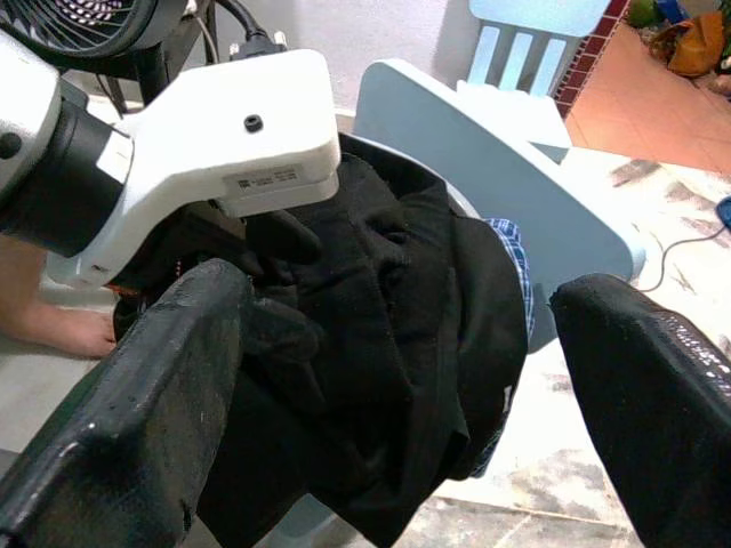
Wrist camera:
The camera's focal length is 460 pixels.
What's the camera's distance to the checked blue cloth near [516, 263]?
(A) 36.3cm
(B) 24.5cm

(A)

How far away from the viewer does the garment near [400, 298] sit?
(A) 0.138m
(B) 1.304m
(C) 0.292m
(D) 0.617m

(C)

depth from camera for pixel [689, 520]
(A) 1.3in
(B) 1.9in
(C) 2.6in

(C)

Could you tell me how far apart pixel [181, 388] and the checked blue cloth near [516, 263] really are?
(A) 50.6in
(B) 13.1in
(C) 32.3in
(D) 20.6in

(B)

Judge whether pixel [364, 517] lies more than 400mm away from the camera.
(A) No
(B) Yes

(A)

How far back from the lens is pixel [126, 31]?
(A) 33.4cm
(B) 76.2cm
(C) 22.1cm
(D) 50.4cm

(D)

